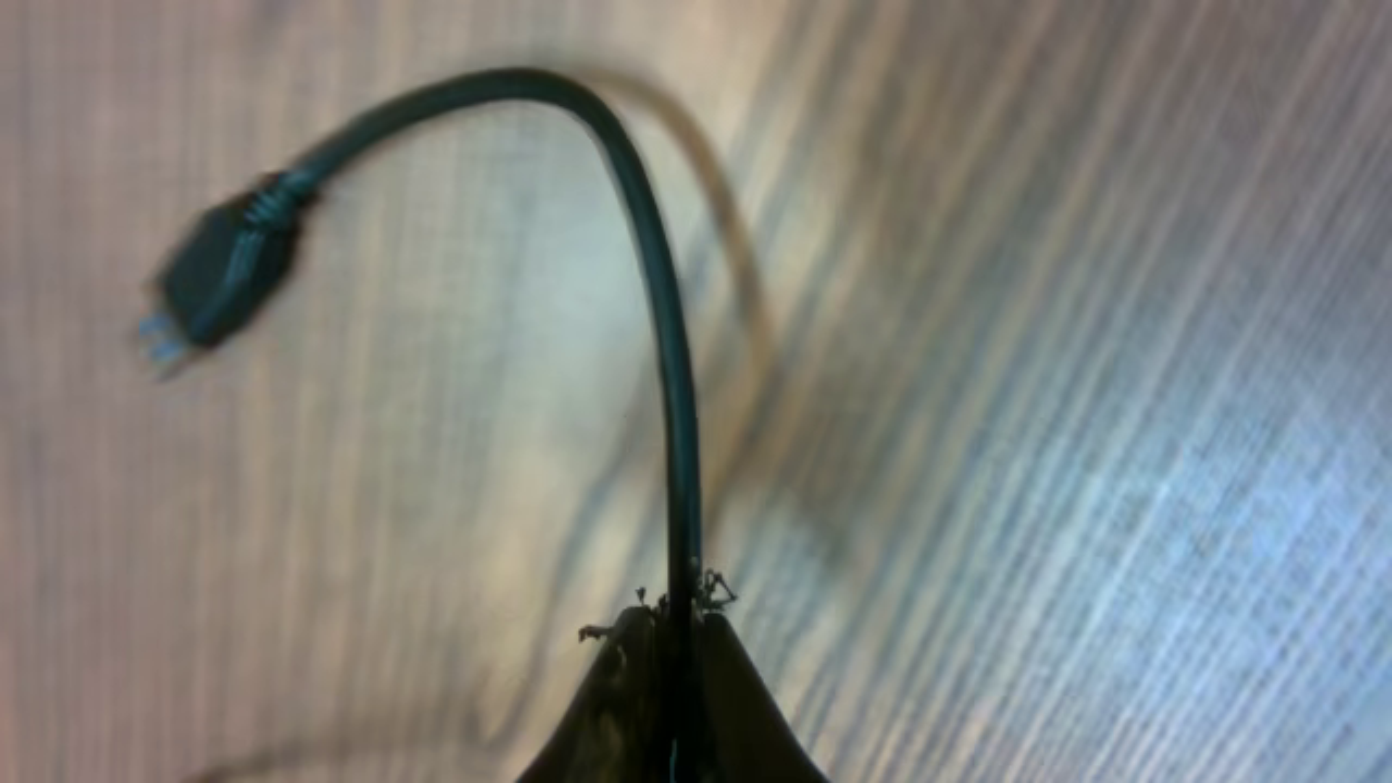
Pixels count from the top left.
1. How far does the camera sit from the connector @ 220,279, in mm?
131mm.
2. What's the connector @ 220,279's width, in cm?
1.8cm.
